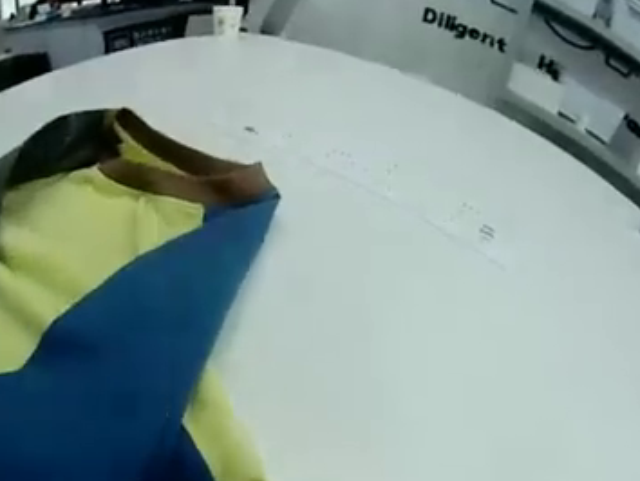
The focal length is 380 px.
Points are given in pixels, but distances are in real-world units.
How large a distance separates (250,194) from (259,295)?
0.072m

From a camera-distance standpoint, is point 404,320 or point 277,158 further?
point 277,158

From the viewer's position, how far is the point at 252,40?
2.648 feet

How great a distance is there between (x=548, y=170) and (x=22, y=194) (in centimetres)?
65.4

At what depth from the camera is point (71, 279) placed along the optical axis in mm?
164

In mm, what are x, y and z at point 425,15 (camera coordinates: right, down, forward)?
(713, -1433, 2044)

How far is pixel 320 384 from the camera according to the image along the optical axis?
157 millimetres

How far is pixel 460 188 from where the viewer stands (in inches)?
13.83

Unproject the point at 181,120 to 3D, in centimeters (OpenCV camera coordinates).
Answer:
(-13.1, -12.6, 35.5)

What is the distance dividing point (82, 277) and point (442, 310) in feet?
0.648

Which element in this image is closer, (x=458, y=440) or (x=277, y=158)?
(x=458, y=440)

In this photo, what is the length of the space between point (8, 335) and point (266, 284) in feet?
0.441

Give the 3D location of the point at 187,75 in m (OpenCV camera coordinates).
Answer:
(-0.177, -0.249, 0.497)

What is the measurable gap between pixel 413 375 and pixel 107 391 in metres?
0.135

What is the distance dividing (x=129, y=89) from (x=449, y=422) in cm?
49.4

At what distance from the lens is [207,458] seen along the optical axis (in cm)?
11.7

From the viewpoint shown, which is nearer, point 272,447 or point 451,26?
point 272,447

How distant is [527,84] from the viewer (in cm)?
152.6

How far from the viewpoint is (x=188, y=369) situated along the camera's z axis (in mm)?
136

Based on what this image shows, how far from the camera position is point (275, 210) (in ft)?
0.824

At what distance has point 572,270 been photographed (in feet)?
0.982

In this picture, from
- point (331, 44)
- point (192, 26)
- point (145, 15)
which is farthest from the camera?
point (331, 44)

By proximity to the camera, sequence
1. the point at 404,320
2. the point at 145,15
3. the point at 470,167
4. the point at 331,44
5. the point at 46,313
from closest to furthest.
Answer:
the point at 46,313
the point at 404,320
the point at 470,167
the point at 145,15
the point at 331,44
